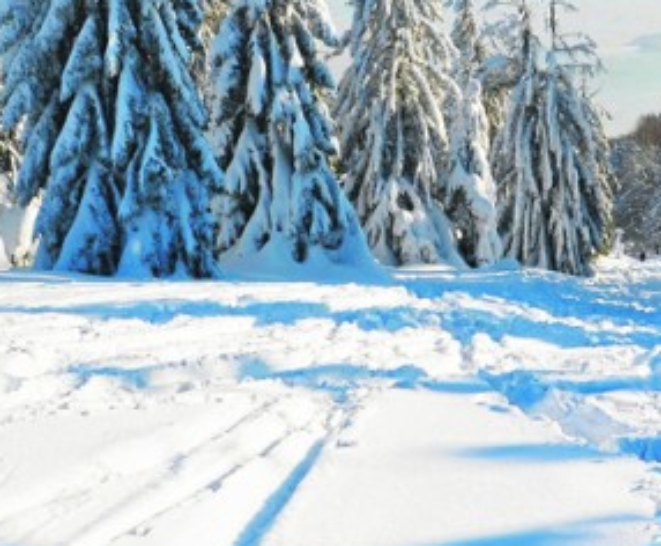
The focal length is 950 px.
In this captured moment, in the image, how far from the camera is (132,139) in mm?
19606

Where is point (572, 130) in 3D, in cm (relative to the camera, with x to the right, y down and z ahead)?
(930, -549, 3555)

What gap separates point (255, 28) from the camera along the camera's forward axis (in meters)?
24.5

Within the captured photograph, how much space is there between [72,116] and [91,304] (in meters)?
7.34

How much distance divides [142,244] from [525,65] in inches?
800

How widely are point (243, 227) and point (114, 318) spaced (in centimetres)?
1403

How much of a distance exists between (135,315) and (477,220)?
2395 centimetres

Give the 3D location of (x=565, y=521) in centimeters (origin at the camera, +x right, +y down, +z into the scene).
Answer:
(131, 139, 520)

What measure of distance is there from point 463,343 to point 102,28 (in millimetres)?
11958

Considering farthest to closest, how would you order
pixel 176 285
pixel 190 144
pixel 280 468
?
1. pixel 190 144
2. pixel 176 285
3. pixel 280 468

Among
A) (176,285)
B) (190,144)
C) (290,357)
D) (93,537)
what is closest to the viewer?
(93,537)

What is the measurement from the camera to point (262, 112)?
2470 centimetres

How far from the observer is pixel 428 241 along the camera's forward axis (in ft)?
101

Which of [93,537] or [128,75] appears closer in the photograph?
[93,537]

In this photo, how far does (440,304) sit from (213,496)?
34.2 ft

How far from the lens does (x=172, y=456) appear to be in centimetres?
621

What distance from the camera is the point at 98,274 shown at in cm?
1959

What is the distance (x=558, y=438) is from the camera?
6.97 metres

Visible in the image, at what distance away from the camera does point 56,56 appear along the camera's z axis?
2012 centimetres

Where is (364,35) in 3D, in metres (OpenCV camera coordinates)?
(1.16, -7.90, 31.66)

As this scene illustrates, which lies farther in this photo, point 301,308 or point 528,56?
point 528,56

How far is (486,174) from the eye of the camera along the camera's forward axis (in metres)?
37.5
